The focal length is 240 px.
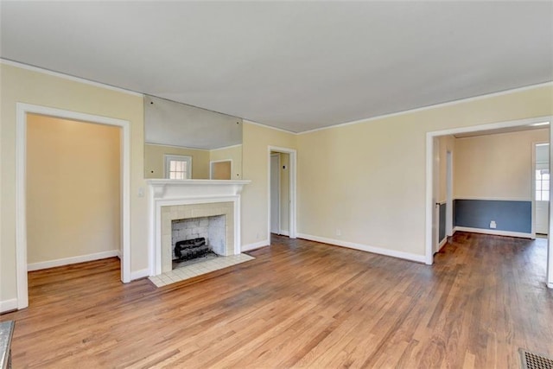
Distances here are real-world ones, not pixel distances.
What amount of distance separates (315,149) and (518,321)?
12.9ft

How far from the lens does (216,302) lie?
2.63 meters

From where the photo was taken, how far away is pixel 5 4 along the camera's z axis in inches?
64.5

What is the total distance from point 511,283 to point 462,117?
228 centimetres

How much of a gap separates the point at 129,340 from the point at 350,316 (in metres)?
1.98

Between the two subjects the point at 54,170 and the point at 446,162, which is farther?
the point at 446,162

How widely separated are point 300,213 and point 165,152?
3.20 m

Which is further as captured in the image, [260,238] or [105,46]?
[260,238]

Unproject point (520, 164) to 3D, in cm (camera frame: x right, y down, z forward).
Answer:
(561, -46, 555)

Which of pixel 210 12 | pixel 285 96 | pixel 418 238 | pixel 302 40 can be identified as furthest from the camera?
pixel 418 238

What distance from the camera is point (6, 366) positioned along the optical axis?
867mm

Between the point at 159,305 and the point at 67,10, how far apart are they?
2.67 m

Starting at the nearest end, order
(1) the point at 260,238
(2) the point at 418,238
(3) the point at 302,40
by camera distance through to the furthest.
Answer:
(3) the point at 302,40
(2) the point at 418,238
(1) the point at 260,238

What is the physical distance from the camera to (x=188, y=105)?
373 centimetres

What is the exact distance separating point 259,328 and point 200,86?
2.78 meters

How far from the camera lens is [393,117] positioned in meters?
4.14

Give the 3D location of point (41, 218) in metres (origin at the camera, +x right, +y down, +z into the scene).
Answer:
(-3.51, 0.50, 3.60)

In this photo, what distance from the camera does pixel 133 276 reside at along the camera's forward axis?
3.21 meters

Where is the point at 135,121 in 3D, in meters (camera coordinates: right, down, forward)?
(-1.89, -0.84, 3.23)

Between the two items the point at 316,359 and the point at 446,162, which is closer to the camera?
the point at 316,359

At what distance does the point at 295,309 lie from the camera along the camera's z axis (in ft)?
8.17

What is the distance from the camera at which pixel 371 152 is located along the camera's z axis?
14.6 feet

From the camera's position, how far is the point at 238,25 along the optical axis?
1.85 metres
